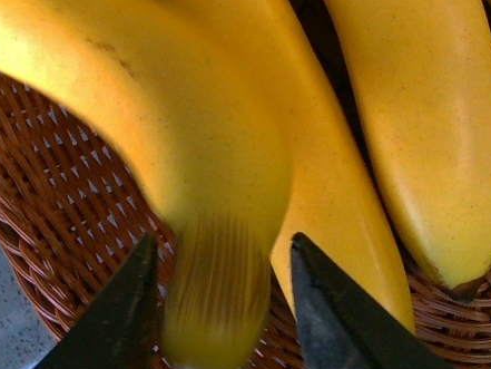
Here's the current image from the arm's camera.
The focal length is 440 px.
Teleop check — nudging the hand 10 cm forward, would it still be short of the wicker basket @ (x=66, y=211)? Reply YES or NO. NO
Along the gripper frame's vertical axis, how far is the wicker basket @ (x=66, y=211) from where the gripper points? down 3.1 cm
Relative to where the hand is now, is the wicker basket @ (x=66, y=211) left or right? left
